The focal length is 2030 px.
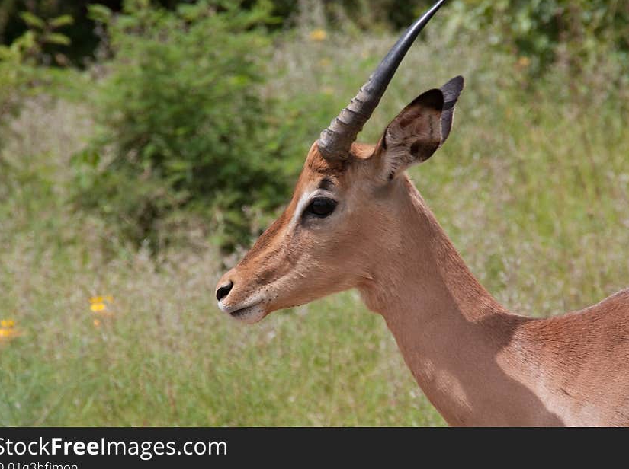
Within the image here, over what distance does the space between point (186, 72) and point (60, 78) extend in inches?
48.4

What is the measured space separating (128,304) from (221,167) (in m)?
3.74

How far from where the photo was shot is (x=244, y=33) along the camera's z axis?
1518 cm

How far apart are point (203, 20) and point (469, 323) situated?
8.75 m

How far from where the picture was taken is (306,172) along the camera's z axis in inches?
251

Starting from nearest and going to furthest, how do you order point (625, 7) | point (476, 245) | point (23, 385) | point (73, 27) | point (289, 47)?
1. point (23, 385)
2. point (476, 245)
3. point (625, 7)
4. point (289, 47)
5. point (73, 27)

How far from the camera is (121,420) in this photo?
29.3 ft

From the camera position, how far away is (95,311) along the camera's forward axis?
31.9ft

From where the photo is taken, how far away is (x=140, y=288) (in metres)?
10.1

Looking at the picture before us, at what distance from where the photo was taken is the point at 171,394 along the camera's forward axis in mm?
8910

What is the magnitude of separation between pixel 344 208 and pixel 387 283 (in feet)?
0.86

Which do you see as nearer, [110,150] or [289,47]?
[110,150]

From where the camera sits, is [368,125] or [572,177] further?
[368,125]

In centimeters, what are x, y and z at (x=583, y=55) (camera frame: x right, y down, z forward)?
(215, -143, 1619)

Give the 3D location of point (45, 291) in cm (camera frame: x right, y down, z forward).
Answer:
(-146, 31, 1104)

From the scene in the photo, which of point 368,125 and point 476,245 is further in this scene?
point 368,125

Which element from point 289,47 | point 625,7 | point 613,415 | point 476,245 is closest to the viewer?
point 613,415

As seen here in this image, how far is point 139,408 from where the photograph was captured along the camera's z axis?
8.96 m

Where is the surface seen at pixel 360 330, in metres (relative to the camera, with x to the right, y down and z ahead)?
(0.23, 0.49, 10.31)

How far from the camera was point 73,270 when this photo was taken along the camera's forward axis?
41.4 feet

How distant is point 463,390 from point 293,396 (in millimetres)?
3206

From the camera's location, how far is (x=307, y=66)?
1873 cm
